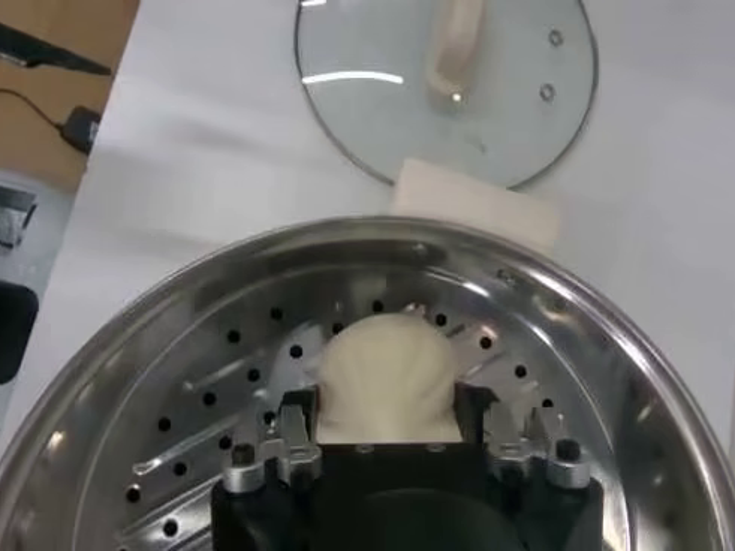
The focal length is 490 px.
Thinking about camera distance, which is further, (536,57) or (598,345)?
(536,57)

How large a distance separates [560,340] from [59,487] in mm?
236

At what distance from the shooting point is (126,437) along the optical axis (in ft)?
0.783

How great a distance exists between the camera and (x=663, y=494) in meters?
0.216

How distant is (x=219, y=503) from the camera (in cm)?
14.0

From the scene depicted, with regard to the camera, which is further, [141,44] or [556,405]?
[141,44]

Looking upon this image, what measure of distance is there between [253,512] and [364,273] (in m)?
0.148

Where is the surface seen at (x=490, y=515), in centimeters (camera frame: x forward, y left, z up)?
(12.7, -3.2, -6.3)

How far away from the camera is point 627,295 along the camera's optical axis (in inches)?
17.36

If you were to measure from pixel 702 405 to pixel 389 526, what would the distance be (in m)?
0.425

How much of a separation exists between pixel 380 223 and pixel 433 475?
97 millimetres

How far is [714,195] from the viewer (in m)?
0.466

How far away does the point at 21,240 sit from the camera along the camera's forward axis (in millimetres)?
880

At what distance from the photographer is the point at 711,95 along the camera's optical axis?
0.484 m

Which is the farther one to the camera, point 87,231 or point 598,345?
point 87,231

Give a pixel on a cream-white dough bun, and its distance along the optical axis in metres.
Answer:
(388,384), 0.226 metres

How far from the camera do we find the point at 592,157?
458 mm

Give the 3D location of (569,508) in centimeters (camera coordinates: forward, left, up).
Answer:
(13.7, -5.7, -6.5)
